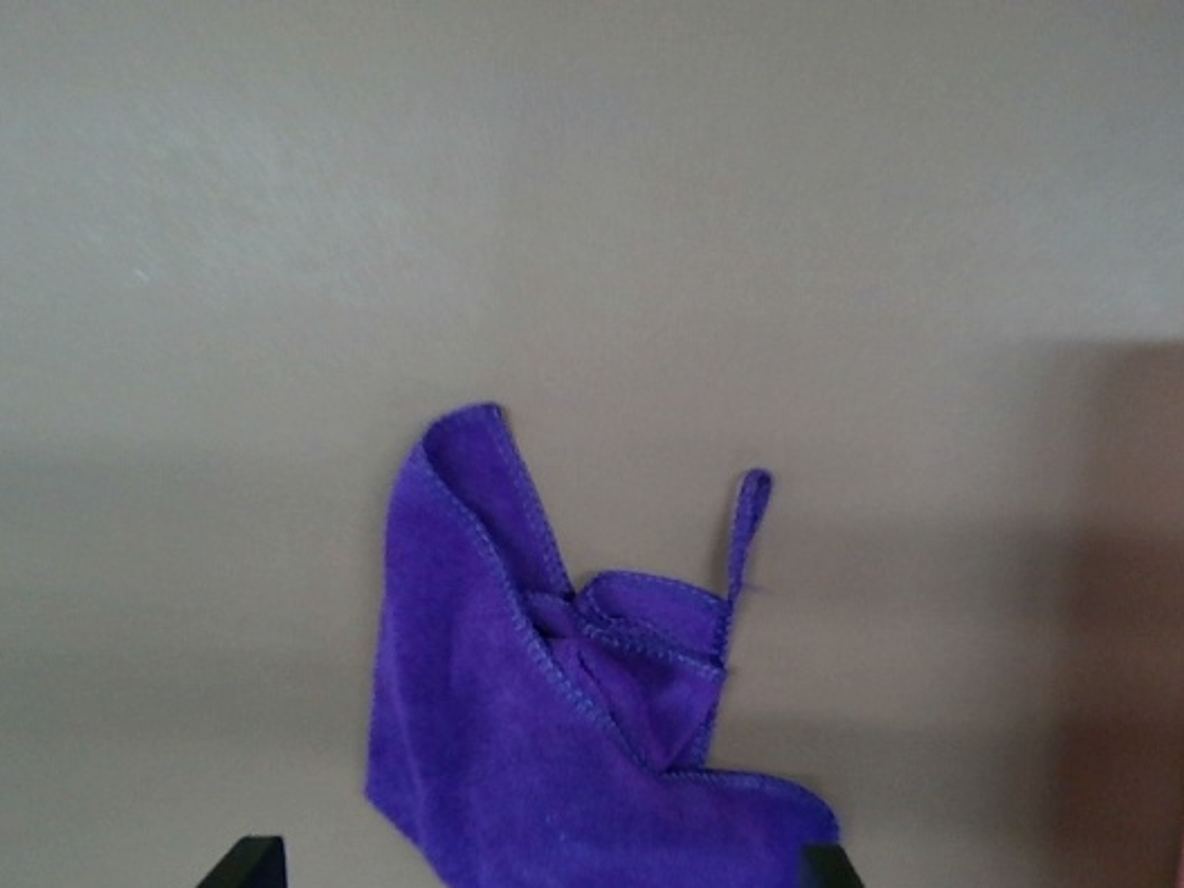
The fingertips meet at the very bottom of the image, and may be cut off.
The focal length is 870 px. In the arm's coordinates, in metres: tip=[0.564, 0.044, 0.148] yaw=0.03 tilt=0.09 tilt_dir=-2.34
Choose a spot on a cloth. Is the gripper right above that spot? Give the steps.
Cloth: at (544, 709)
Where the gripper would land: (598, 646)
Error right in the image ≈ -0.018 m
Error up in the image ≈ -0.019 m
Image right, in the arm's axes = (cos(yaw), sin(yaw)) = (cos(0.03), sin(0.03)) = (1.000, 0.030)
Image up, in the arm's axes = (-sin(yaw), cos(yaw)) = (-0.030, 1.000)
Move = error right × image right + error up × image up = -0.018 × (1.000, 0.030) + (-0.019) × (-0.030, 1.000) = (-0.017, -0.020) m
Target = tip + move = (0.564, 0.044) + (-0.017, -0.020) = (0.547, 0.024) m
Length of the move = √((-0.017)² + (-0.020)²) = 0.026 m
Lined up (within 0.02 m)? 0.026 ≥ 0.02, so no
